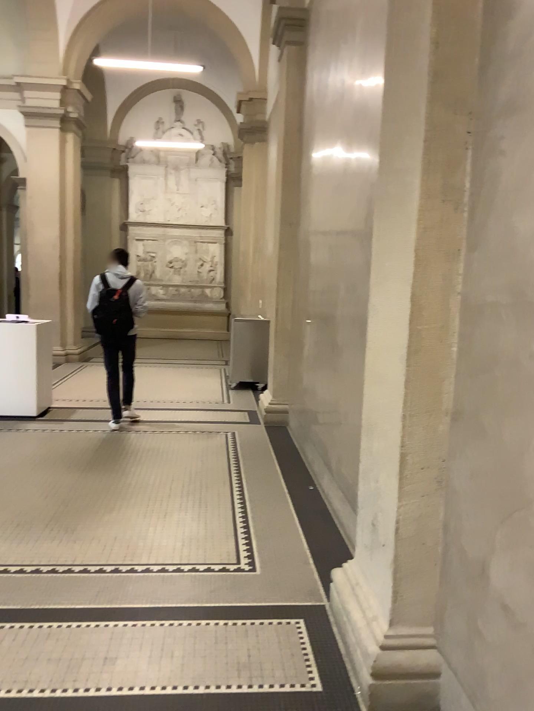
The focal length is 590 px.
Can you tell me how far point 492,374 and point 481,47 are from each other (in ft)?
3.52

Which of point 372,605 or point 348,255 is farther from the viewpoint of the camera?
point 348,255

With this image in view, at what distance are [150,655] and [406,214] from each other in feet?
6.52

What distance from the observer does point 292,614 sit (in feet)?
8.94

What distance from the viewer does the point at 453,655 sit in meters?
2.03

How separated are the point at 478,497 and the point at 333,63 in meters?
3.27

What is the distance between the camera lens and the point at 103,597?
2793 mm

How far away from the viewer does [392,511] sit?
2.16 meters

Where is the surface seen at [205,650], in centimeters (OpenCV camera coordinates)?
(-26, 122, 244)

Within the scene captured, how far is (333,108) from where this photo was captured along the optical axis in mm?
4012

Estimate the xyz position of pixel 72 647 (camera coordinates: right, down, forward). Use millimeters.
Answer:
(-801, 1203, 2424)

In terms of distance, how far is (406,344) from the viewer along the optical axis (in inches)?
82.4

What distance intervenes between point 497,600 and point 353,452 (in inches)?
68.3

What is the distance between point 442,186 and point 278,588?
205cm

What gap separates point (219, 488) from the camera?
4332mm

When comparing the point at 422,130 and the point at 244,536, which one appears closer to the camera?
the point at 422,130

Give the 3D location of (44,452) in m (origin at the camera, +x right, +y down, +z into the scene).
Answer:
(-1.84, 0.82, 4.88)

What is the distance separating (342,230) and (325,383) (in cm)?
118

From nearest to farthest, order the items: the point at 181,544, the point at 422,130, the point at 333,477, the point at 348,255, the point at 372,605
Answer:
the point at 422,130
the point at 372,605
the point at 181,544
the point at 348,255
the point at 333,477

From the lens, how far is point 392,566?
2.16 meters

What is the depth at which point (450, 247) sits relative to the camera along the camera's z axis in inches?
80.2

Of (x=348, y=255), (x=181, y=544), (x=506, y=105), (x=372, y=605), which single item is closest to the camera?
(x=506, y=105)

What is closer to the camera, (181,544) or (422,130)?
(422,130)
